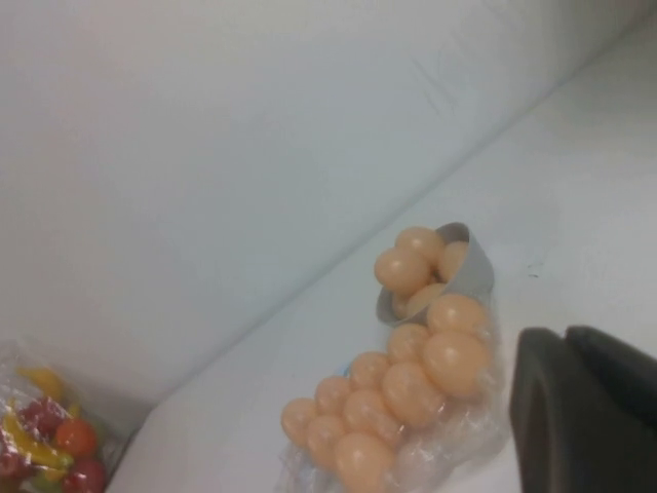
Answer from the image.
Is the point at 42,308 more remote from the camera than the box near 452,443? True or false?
True.
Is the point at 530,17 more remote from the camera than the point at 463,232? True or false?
True.
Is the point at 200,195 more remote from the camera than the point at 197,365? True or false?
False.
